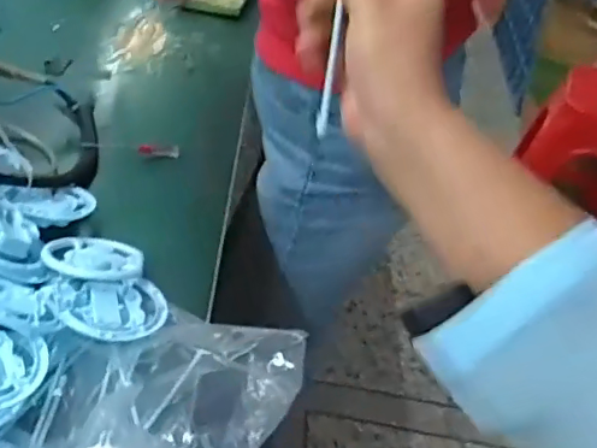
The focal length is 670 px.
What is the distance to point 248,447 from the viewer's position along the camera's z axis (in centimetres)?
55.5

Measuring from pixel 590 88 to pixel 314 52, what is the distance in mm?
1605

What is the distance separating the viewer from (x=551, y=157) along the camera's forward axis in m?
2.10

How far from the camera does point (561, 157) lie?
2070mm

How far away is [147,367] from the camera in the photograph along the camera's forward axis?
1.903ft

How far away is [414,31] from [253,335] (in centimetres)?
31.6

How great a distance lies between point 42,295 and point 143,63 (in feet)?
1.89

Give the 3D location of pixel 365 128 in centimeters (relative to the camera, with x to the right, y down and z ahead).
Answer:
(3.5, -5.3, 39.0)

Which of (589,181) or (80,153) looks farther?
(589,181)

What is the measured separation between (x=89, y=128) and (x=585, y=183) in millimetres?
1620

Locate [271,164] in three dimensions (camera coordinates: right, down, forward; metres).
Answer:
(-0.039, -0.077, 0.886)

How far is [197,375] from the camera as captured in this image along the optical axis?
0.56 metres

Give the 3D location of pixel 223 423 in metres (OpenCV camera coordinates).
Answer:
(-0.065, 0.170, 0.571)

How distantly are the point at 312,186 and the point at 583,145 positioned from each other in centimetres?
134.4

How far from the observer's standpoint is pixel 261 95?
879mm

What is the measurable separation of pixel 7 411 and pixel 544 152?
6.288 ft

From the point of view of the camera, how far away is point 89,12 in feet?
4.81

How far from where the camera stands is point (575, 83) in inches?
73.73

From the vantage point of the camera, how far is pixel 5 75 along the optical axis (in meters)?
0.78
